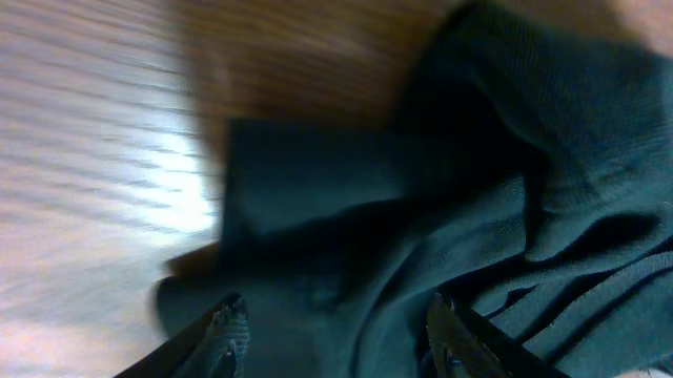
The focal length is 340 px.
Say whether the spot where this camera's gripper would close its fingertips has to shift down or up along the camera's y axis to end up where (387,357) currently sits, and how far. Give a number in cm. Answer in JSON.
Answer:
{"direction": "down", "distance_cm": 3.2}

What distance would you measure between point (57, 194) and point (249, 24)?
0.084 metres

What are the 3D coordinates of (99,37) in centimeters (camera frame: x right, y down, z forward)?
(-6.7, -4.3, 9.4)

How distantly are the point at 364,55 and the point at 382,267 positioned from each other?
0.224 feet

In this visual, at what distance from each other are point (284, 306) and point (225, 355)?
0.033 m

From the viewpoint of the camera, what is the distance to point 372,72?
11.4 centimetres

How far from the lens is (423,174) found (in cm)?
10.0

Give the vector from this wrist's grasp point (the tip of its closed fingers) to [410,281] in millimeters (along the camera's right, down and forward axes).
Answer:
(24, -4, 14)

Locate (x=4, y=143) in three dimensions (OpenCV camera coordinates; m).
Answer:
(-0.100, -0.014, 0.101)

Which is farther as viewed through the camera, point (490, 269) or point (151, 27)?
point (490, 269)

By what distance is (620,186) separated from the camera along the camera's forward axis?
0.318 ft

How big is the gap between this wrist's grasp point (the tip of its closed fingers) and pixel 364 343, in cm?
3.1

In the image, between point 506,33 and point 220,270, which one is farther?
point 220,270

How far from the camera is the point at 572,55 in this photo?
93mm

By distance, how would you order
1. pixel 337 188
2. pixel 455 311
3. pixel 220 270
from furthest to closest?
pixel 220 270, pixel 337 188, pixel 455 311

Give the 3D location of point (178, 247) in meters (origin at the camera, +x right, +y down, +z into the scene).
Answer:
(-0.060, 0.022, 0.128)

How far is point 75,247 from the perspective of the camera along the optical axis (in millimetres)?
119

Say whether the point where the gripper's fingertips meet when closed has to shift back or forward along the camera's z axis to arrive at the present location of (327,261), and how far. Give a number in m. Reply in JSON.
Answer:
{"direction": "forward", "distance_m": 0.018}

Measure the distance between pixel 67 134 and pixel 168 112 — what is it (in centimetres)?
3.1

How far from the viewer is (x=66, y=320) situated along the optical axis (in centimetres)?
13.2

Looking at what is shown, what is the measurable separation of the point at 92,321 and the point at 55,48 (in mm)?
102

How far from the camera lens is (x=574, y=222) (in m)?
0.101

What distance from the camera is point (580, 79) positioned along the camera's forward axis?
0.307 ft

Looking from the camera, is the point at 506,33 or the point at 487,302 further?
the point at 487,302

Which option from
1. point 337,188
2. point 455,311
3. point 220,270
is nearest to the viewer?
point 455,311

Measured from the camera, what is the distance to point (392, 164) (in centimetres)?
9.9

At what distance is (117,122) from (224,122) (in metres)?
0.032
